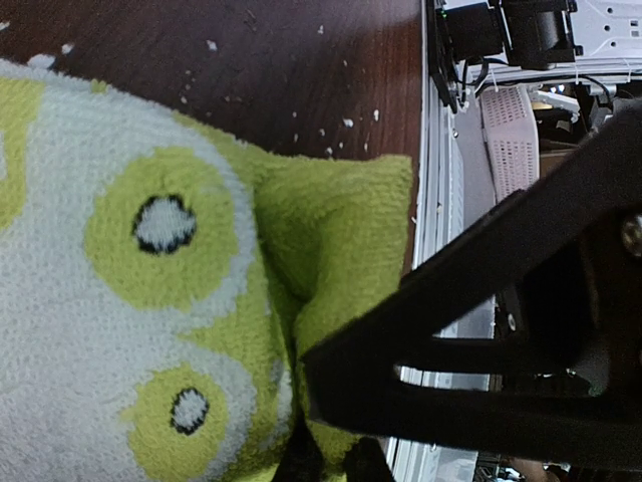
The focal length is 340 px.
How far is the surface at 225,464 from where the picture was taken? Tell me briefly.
Roughly 61 mm.
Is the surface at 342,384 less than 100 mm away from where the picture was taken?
yep
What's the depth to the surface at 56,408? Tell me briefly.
Maybe 34 mm.
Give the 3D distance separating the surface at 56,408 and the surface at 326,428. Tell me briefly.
Roughly 57 mm in a straight line.
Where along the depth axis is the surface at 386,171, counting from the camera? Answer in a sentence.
I'd say 69 mm.
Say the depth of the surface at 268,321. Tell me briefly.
About 72 mm from the camera.
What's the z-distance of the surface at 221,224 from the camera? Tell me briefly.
Roughly 59 mm.
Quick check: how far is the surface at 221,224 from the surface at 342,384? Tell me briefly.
38 mm or so.
